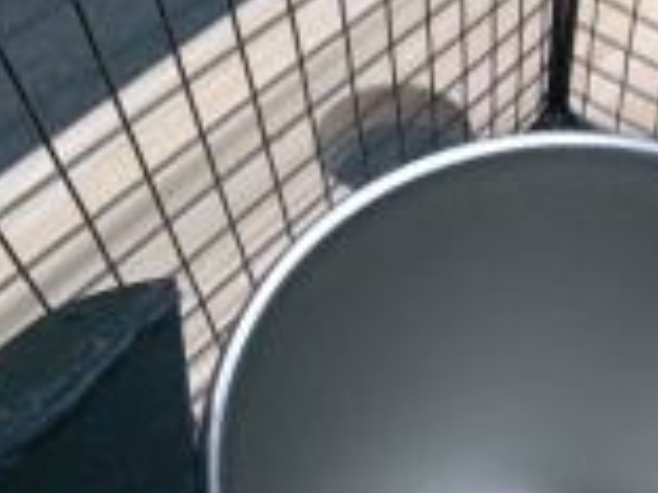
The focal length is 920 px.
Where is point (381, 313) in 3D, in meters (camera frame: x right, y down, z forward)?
(0.008, 0.009, 0.131)

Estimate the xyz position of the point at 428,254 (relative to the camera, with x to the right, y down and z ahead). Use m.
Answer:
(0.014, 0.001, 0.131)

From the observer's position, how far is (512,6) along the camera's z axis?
1.088 feet

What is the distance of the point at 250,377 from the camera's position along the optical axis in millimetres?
111

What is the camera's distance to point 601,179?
0.125 meters

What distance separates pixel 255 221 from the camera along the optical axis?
10.95 inches

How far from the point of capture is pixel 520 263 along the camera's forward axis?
13.5 cm

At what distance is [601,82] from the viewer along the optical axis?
30.3cm

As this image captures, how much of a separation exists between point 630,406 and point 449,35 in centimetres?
21.2

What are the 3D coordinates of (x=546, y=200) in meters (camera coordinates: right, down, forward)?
(0.031, -0.007, 0.129)

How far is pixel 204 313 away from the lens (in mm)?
252

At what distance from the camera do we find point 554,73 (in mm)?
273

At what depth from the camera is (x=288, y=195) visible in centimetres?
28.0
